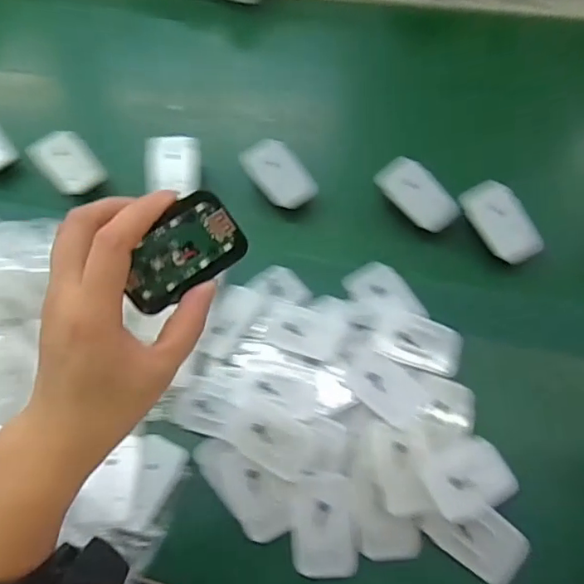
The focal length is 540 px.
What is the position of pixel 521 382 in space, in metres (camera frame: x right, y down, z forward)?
(0.202, 0.079, 0.472)

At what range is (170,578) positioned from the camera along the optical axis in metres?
0.40

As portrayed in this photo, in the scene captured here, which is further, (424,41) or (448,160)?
(448,160)

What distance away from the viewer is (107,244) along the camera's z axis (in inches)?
9.62

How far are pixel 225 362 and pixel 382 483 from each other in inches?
6.48

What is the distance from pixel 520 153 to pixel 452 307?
411mm

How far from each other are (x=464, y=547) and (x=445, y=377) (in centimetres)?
12.6

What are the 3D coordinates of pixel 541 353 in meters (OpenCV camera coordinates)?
(0.220, 0.055, 0.474)

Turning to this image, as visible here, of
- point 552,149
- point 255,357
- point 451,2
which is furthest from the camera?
point 552,149

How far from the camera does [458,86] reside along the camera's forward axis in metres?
0.76

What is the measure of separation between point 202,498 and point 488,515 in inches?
8.51

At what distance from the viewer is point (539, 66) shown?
73.0cm

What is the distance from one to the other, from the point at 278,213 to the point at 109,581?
0.38 meters

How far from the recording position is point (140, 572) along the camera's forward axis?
396mm

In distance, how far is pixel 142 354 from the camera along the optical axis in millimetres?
263

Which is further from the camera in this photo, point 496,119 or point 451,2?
point 496,119

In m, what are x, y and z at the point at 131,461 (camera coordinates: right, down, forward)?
(-0.128, 0.136, 0.429)

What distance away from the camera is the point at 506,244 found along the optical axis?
0.48 meters

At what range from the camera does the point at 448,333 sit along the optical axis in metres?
0.46

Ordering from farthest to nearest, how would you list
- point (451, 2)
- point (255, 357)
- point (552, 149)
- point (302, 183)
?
point (552, 149) > point (451, 2) > point (302, 183) > point (255, 357)

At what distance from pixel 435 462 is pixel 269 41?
59.5 centimetres

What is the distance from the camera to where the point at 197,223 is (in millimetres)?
282

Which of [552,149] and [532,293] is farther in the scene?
[552,149]
